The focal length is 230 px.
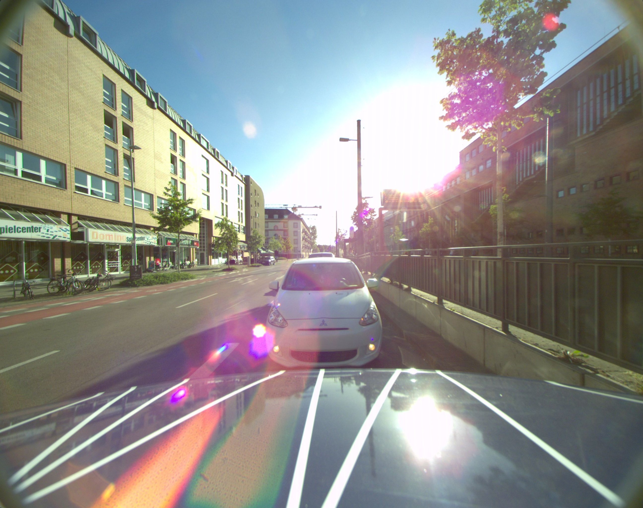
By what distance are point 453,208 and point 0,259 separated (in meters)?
60.0

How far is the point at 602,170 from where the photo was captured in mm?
21824

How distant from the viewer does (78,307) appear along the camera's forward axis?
860cm

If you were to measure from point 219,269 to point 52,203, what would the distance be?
14.9m

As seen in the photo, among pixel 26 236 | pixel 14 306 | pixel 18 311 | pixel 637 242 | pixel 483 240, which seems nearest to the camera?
pixel 18 311

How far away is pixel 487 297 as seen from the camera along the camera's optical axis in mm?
2722

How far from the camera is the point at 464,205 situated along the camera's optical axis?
143 ft

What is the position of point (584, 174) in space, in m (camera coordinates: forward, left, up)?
(23.27, -26.97, 8.49)

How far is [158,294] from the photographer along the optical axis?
36.4ft

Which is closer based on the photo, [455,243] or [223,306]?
[223,306]

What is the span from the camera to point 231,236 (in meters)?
27.3

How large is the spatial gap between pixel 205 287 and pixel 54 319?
662 centimetres

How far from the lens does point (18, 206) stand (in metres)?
13.0

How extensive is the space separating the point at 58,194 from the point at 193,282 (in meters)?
10.2

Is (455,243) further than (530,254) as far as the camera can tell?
Yes

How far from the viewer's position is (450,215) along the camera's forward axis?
46.3 m

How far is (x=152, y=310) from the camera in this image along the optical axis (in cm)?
753

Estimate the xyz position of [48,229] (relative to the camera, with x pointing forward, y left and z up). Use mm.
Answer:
(13915, 16866, 1679)

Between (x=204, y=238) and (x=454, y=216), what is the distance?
4649cm

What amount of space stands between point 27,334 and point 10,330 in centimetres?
101

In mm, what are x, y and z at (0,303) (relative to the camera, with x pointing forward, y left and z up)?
(9398, 13408, -1952)

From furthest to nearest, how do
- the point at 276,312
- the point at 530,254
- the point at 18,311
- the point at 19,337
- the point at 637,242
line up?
the point at 530,254 → the point at 637,242 → the point at 18,311 → the point at 19,337 → the point at 276,312

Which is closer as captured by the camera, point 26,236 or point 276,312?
point 276,312
